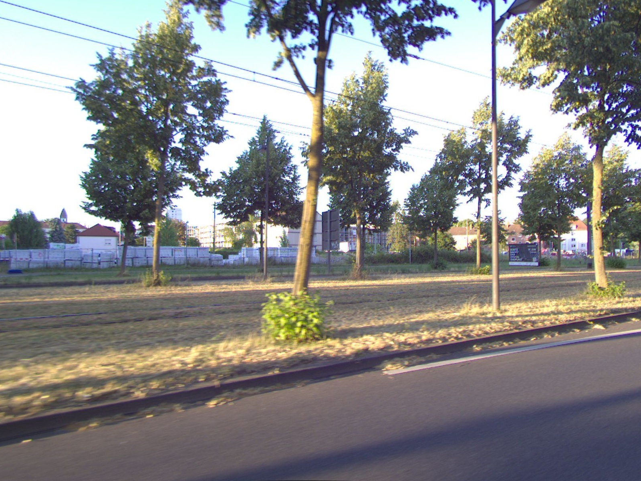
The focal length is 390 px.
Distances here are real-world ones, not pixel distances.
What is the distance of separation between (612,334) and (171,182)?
2384 centimetres

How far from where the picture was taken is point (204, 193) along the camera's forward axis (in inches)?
665

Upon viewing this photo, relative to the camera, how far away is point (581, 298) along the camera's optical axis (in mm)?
9635

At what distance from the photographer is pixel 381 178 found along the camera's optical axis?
1405 inches

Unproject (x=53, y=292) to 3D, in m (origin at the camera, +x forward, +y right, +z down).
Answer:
(11.77, -8.16, 1.54)

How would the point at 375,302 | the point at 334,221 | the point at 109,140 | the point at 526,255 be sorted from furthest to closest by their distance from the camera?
1. the point at 526,255
2. the point at 334,221
3. the point at 109,140
4. the point at 375,302

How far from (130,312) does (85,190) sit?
803 inches

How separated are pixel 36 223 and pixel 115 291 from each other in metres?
41.0

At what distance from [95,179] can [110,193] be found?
3.76ft

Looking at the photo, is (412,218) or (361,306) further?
(412,218)

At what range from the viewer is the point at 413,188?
41.5 m

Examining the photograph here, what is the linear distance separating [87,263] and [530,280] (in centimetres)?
3382

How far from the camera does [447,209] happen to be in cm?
3919

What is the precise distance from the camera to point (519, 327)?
6.66 m

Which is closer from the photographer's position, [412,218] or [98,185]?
[98,185]

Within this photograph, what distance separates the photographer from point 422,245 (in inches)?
2206

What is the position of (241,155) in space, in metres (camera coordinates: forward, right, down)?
(29.31, -5.92, -6.12)

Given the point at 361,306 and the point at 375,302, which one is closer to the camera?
the point at 361,306

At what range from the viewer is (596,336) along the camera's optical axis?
657 centimetres

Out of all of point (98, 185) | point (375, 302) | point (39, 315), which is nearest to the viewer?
point (39, 315)

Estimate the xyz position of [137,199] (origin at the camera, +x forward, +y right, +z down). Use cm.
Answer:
(2484, -1171, -252)

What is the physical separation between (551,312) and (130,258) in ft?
120

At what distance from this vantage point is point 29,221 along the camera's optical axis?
42.7m
